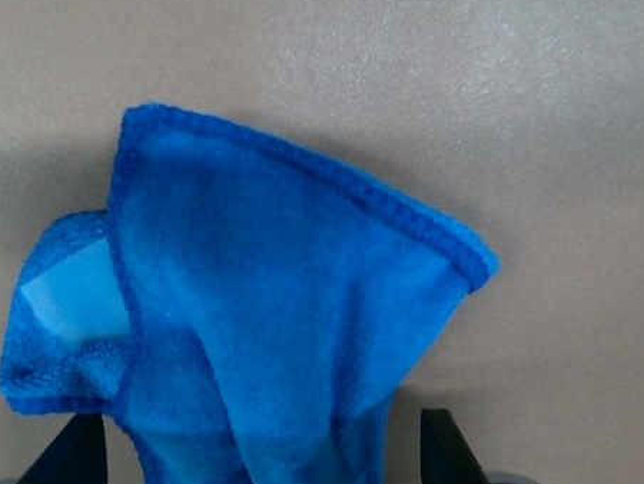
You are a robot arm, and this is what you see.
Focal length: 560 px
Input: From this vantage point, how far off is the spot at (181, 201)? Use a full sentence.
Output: The spot at (181, 201) has a depth from the camera of 0.124 meters.
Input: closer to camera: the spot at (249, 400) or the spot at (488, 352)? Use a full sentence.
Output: Of the spot at (249, 400) and the spot at (488, 352), the camera is closer to the spot at (249, 400).
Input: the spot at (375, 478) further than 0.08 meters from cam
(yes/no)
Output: yes
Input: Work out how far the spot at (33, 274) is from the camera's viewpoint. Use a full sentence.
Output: Seen from the camera, the spot at (33, 274) lies at a depth of 0.131 meters.
